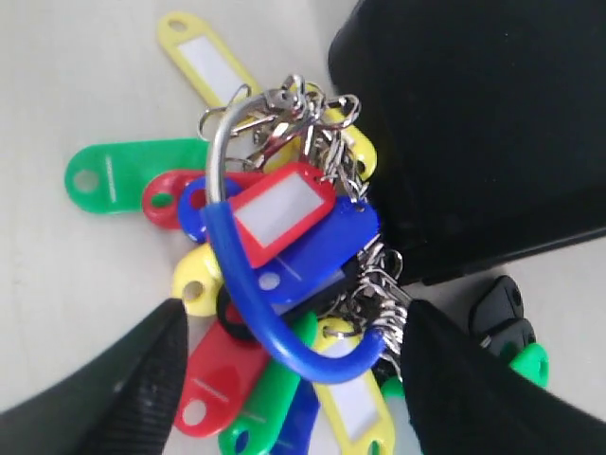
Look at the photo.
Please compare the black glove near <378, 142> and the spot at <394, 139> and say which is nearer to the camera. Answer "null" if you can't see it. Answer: null
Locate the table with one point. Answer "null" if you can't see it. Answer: <57, 285>
